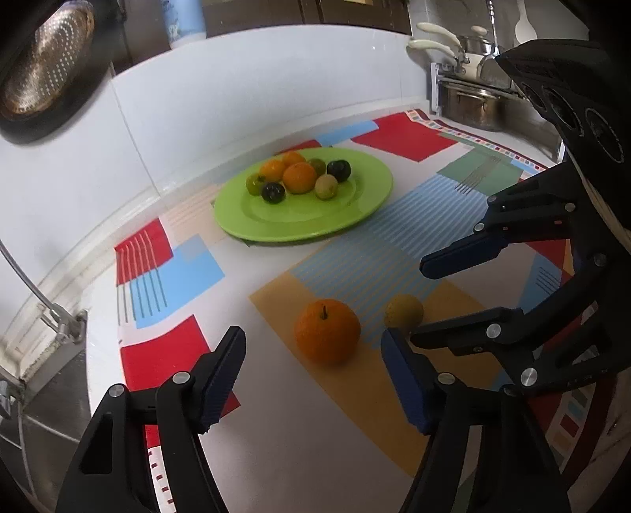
depth to pixel 203,362 (metres): 0.08
sensor-to-pixel 219,201 distance (metres): 0.28
extra depth of pixel 269,128 over pixel 437,367 (metres): 0.22
relative depth pixel 306,244 wrt pixel 378,380 (metres): 0.10
spatial distance pixel 437,367 to pixel 378,380 (metres): 0.04
